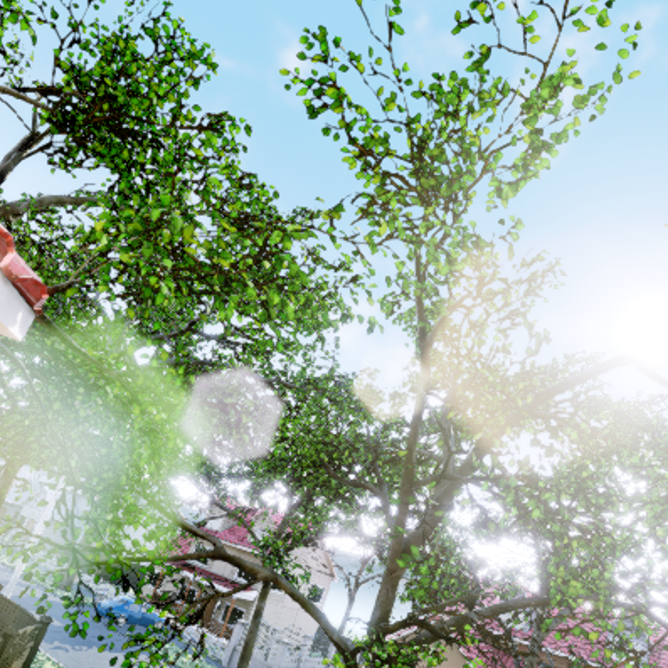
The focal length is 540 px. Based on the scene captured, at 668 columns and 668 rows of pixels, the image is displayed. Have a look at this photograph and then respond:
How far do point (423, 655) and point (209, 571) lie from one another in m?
33.7

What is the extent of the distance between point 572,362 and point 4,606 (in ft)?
55.6

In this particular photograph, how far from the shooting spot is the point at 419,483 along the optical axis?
35.1 ft

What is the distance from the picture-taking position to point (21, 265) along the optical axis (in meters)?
3.23

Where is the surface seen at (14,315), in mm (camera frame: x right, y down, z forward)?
(-1954, -90, 3283)

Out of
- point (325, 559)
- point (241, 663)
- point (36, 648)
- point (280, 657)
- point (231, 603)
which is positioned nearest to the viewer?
point (36, 648)

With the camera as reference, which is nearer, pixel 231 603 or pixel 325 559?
pixel 231 603

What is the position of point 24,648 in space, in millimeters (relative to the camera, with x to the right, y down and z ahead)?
(-7848, 8007, 12592)

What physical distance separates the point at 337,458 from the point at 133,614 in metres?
24.3

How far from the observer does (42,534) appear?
48.3 m

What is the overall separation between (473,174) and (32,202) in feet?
29.5

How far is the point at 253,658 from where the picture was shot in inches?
1064

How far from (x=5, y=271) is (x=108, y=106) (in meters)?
7.52

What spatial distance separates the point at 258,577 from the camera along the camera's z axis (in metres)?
9.43

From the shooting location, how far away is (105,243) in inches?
200

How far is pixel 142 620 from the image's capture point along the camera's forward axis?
2997cm

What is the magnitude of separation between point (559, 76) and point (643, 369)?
4960 millimetres

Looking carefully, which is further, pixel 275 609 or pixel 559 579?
pixel 275 609

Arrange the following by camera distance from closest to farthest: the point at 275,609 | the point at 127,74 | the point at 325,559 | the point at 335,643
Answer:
1. the point at 127,74
2. the point at 335,643
3. the point at 275,609
4. the point at 325,559

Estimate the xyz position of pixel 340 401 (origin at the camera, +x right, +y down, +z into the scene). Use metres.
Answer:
(0.25, 2.76, 20.80)

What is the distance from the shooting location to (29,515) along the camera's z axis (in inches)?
2013

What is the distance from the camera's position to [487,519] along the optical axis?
5485mm

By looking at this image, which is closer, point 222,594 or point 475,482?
point 222,594
